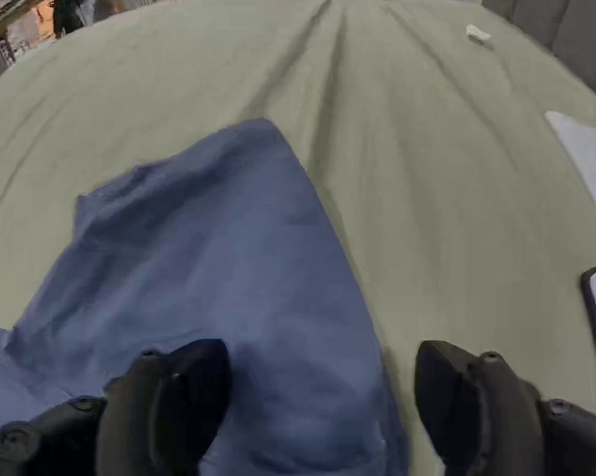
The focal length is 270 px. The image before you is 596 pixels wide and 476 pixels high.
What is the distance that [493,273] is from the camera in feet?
0.420

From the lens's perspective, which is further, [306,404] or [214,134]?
[214,134]

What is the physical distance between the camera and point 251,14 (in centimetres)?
33.8

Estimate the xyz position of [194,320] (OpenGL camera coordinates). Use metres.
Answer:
(-0.045, -0.036, -0.112)

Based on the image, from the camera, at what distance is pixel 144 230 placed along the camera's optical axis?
140 mm

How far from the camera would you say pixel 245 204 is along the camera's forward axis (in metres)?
0.145

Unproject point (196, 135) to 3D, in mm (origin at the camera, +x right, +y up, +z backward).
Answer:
(-77, 75, -187)

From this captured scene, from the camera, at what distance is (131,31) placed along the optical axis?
362mm

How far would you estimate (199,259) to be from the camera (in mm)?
133

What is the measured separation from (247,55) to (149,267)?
0.804 feet

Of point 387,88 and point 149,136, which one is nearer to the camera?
point 149,136

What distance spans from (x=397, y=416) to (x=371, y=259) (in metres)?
0.077

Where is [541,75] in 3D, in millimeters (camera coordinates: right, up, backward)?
(377, 252, -261)

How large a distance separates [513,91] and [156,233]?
384 mm

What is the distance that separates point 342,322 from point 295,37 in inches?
12.65

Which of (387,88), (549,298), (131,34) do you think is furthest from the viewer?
(131,34)

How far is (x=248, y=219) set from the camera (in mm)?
140

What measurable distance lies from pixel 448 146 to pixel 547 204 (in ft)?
0.304

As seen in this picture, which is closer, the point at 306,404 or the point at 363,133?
the point at 306,404

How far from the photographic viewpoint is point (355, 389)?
96mm

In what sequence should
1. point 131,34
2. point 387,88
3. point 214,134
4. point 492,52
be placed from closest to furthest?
point 214,134, point 387,88, point 492,52, point 131,34

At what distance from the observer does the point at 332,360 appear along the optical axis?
100 millimetres
